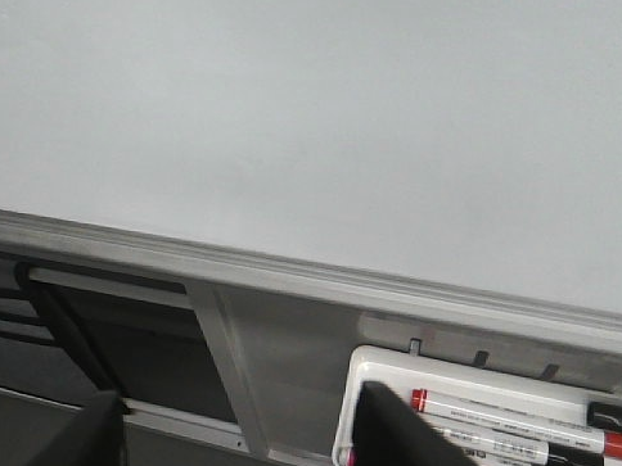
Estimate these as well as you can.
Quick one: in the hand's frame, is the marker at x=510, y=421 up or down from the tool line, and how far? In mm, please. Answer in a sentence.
It's 158 millimeters down.

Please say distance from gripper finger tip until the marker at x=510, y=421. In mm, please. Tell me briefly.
Estimated at 325 millimeters.

